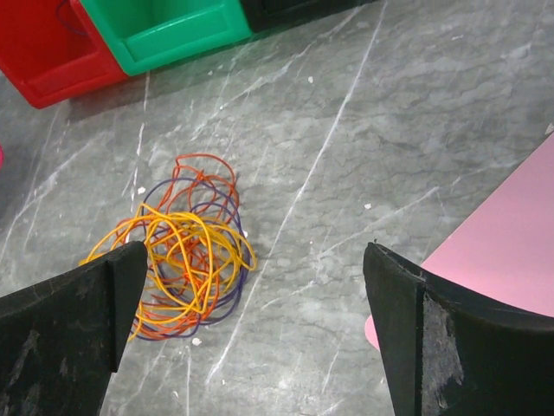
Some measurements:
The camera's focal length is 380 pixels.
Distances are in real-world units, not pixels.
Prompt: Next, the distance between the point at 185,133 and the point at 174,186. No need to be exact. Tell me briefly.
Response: Somewhere around 0.05 meters.

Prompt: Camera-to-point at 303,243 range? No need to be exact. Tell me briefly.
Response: I'd say 0.28 meters.

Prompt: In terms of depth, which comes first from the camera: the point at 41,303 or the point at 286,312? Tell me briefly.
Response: It looks like the point at 41,303 is nearer.

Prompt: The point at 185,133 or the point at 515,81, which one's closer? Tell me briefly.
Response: The point at 515,81 is nearer.

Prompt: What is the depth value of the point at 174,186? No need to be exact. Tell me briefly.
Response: It's about 0.33 meters away.

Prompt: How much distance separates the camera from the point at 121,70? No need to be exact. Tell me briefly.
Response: Depth: 0.32 meters.

